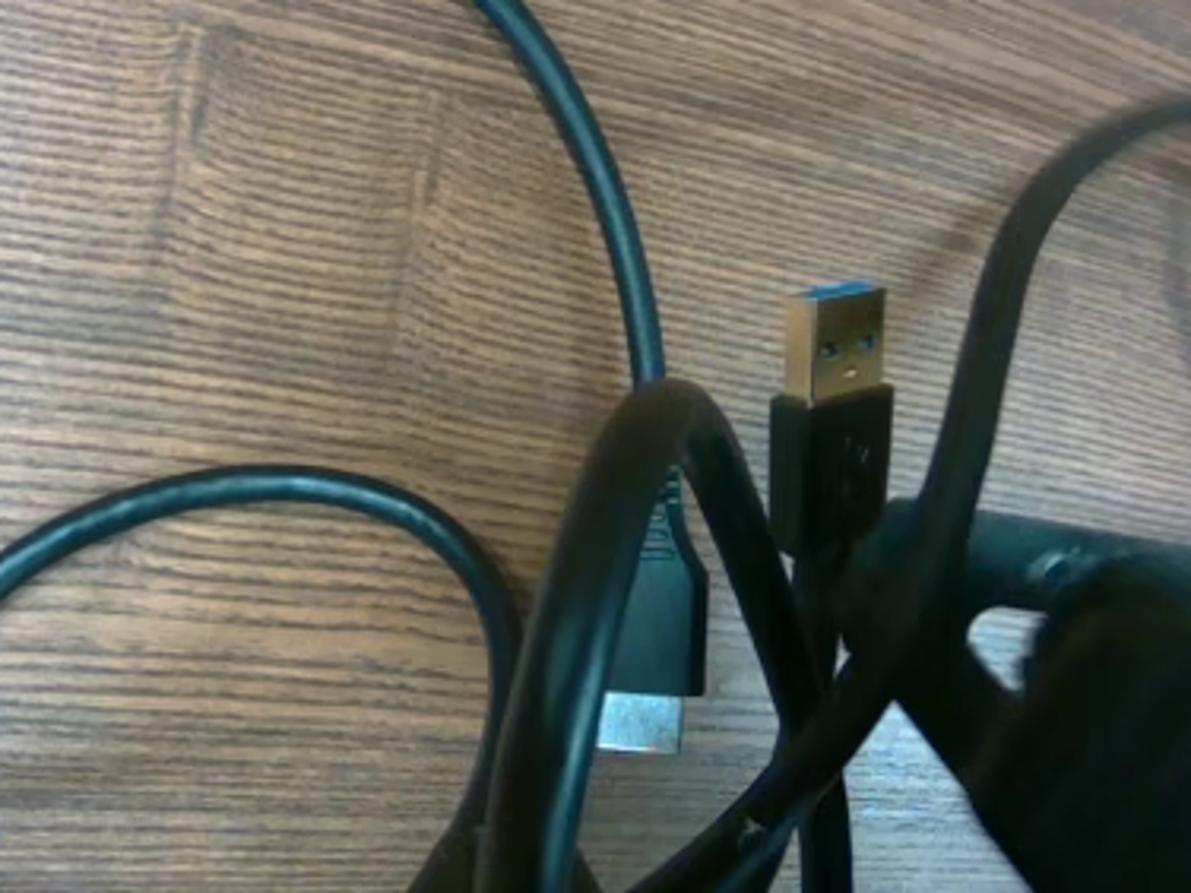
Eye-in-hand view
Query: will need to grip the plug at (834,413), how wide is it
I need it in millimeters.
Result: 14 mm
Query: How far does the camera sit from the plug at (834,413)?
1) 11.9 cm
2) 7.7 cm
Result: 1)
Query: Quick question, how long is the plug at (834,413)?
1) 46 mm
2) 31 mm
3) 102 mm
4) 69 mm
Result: 2)
